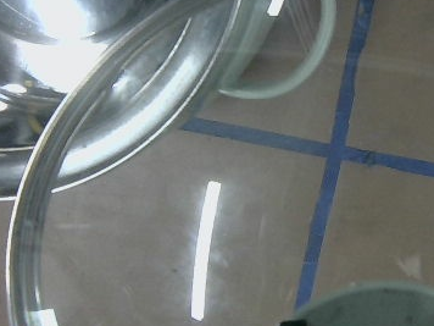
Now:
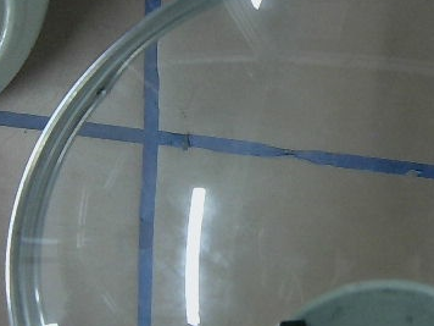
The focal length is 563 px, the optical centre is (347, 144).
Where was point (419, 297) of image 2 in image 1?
moved
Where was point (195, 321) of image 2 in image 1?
out of view
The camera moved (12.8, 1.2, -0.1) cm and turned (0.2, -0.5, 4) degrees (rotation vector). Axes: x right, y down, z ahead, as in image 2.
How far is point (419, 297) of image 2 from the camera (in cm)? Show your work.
Same point in image 1: it moved, so can't triangulate
Depth: about 14.9 cm
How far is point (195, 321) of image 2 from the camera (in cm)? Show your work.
Same point in image 1: out of view, so can't triangulate
Depth: about 37.8 cm
